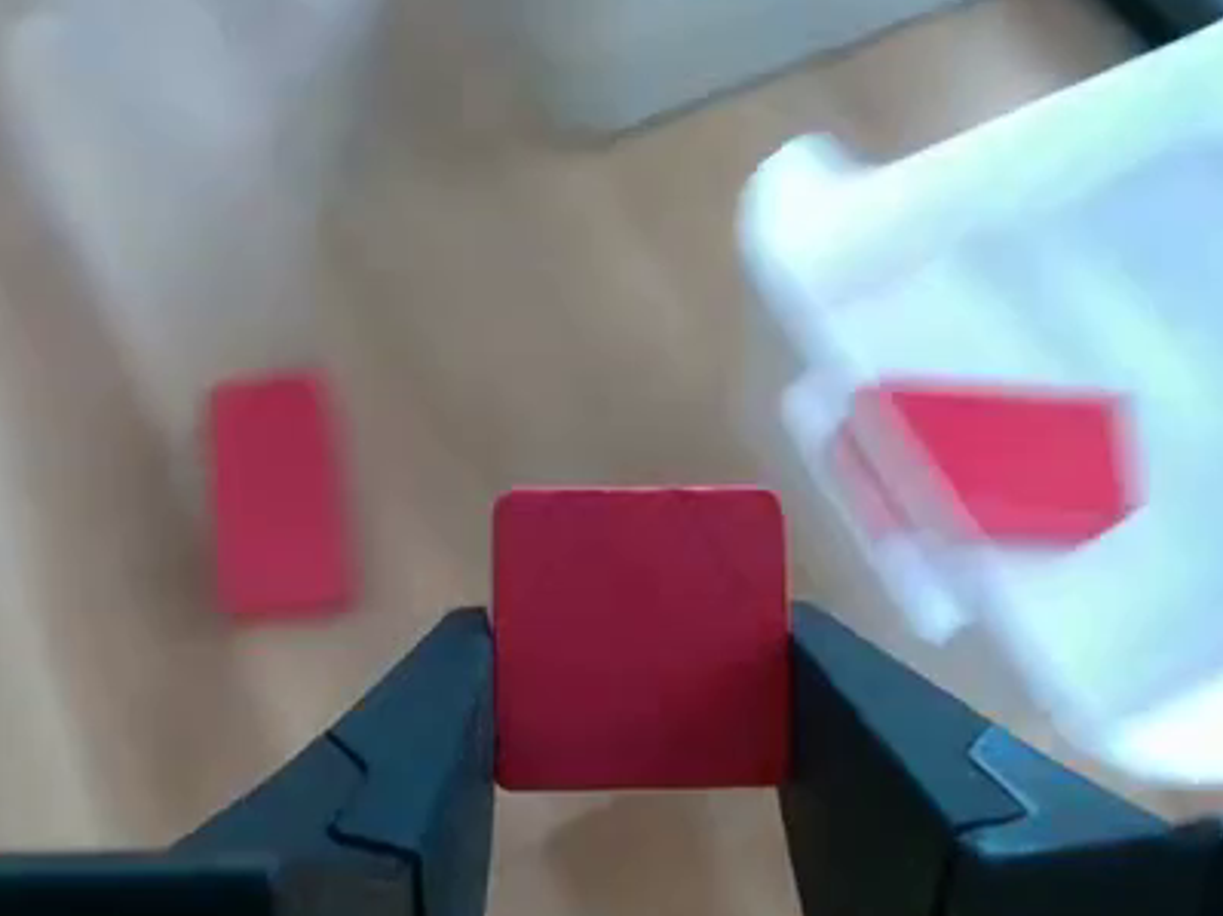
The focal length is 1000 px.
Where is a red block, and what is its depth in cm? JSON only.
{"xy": [636, 638], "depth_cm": 10.1}
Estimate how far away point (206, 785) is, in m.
0.235
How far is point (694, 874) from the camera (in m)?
0.229
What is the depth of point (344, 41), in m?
0.321
